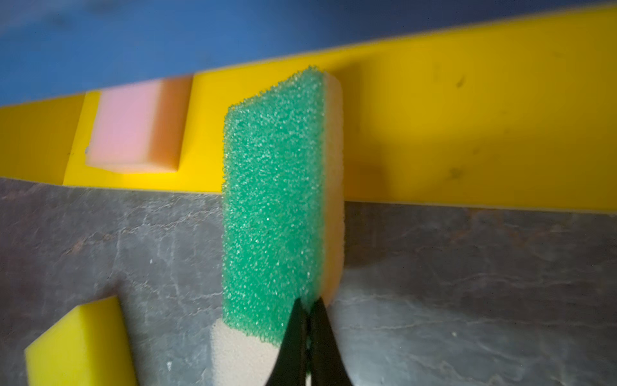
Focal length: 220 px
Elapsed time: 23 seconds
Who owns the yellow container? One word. Unknown
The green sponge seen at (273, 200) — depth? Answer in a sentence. The green sponge seen at (273, 200) appears at a camera distance of 0.107 meters.
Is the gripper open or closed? The gripper's fingertips are closed together.
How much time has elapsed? 23 seconds have elapsed.
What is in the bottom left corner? It is a yellow block that looks like a sponge.
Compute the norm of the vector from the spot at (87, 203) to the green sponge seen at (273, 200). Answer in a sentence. The Euclidean distance from the spot at (87, 203) to the green sponge seen at (273, 200) measures 0.258 meters.
